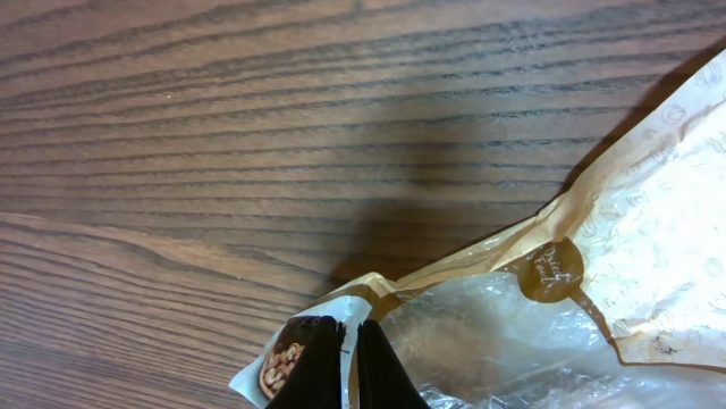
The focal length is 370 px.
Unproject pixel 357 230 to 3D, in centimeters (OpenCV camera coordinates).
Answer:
(-0.1, 1.1, 15.1)

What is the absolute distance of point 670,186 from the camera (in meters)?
0.113

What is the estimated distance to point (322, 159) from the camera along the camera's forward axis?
0.150 metres

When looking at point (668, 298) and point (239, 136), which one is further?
point (239, 136)

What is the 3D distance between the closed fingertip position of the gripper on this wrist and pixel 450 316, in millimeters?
54

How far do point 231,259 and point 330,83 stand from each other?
8.8cm

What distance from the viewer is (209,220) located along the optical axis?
16.5 cm

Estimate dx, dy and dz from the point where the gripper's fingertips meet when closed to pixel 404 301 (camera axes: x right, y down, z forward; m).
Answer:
(0.017, 0.003, 0.045)

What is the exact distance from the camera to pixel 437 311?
5.41 inches

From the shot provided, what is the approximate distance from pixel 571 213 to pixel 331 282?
95mm

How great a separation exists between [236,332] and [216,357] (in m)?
0.018

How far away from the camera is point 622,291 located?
12.0 centimetres

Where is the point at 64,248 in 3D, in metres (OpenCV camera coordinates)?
(-0.150, 0.023, 0.184)

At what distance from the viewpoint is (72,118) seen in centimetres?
17.2

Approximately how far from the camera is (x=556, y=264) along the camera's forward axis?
122 mm

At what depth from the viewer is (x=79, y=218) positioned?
0.179m

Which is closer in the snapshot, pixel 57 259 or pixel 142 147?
pixel 142 147

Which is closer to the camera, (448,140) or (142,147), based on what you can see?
(448,140)

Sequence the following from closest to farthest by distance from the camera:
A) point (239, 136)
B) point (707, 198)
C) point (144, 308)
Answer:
point (707, 198), point (239, 136), point (144, 308)

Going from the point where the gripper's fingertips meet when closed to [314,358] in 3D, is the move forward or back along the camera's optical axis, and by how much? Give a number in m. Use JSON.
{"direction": "back", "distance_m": 0.024}

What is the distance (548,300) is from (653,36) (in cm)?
9.4

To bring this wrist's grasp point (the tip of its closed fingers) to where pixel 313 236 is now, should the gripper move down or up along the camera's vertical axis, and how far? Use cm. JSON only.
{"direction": "up", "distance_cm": 2.1}

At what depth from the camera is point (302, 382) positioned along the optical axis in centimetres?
6.3

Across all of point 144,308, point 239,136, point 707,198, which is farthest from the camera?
point 144,308

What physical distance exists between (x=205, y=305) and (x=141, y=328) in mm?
41

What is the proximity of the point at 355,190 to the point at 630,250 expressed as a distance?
97mm

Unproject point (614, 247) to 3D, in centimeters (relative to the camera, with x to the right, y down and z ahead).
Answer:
(8.3, 1.4, 11.8)
